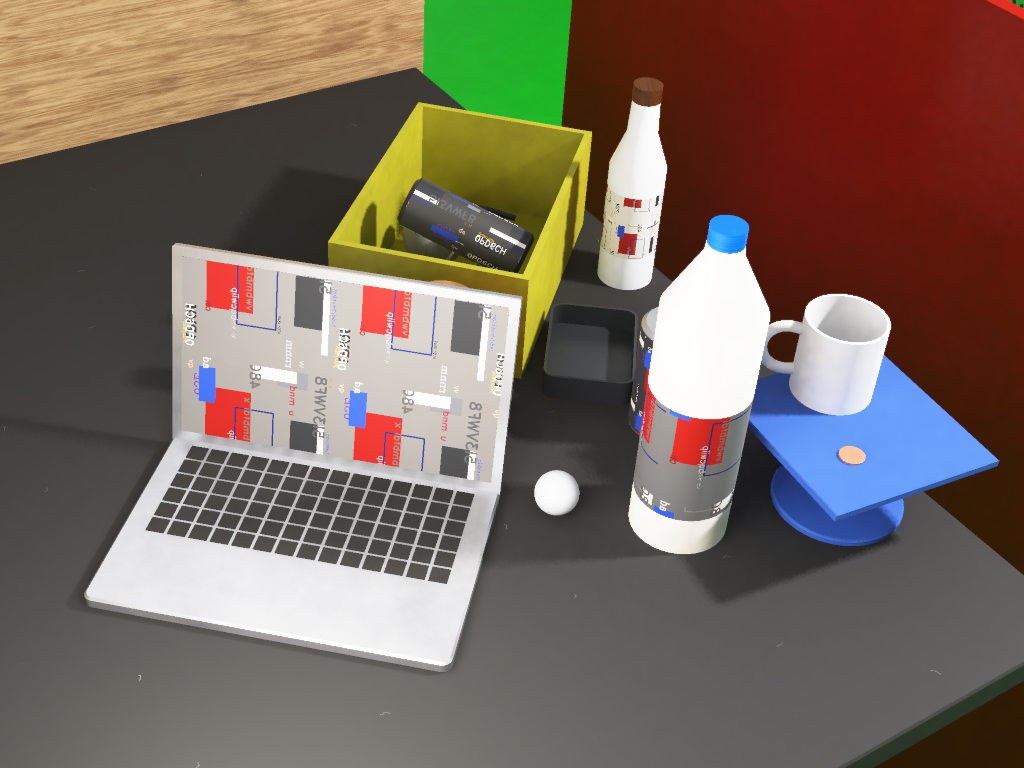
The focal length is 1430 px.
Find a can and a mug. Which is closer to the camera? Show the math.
Can: at (464, 227), depth: about 143.5 cm
Mug: at (830, 361), depth: about 123.1 cm
Comparison: 123.1 < 143.5
Closer: mug
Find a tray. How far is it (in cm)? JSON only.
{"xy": [590, 354], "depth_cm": 146.0}
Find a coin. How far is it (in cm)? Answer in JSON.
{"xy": [851, 455], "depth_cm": 122.0}
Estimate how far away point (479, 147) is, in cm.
162.0
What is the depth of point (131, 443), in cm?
132.2
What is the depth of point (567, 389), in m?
1.398
